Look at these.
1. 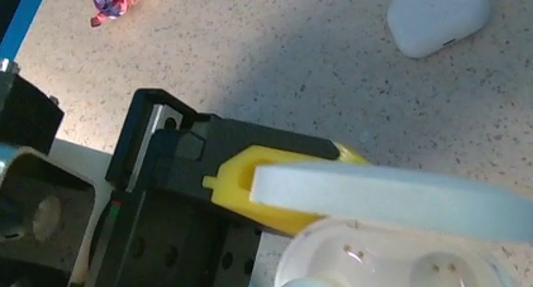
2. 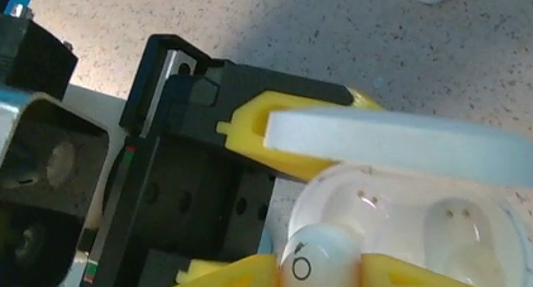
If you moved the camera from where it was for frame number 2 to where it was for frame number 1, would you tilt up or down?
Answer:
up
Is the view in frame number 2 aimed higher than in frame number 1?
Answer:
no
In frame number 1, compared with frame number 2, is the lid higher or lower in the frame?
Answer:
lower
